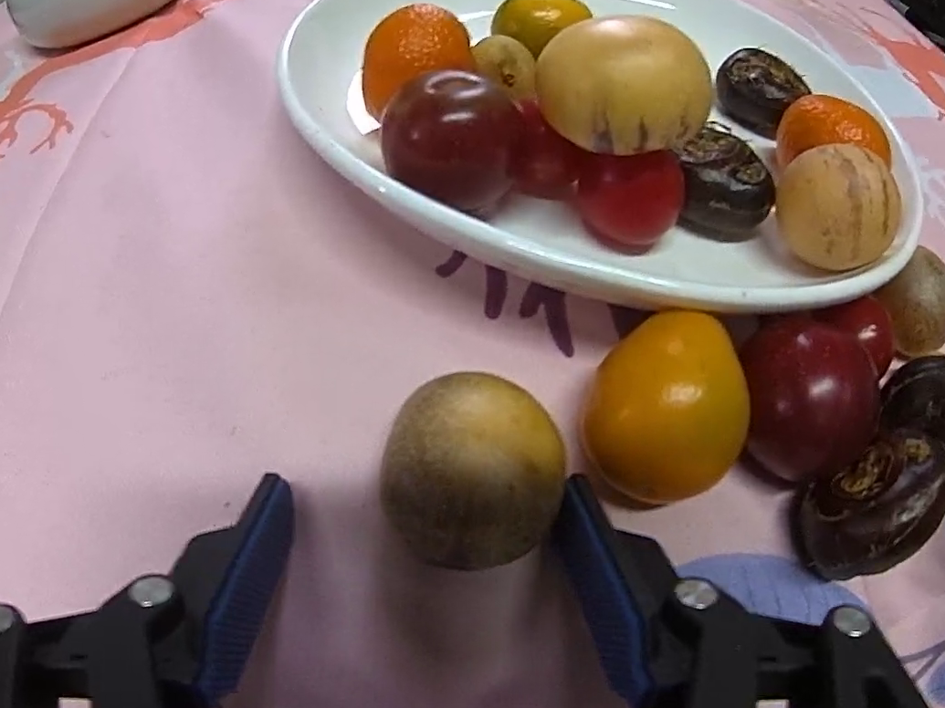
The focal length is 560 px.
Before I do anything, I need to know how wide the round tan-brown fruit @ (x=475, y=453) is. Answer in a sentence.
I'd put it at 3.7cm.
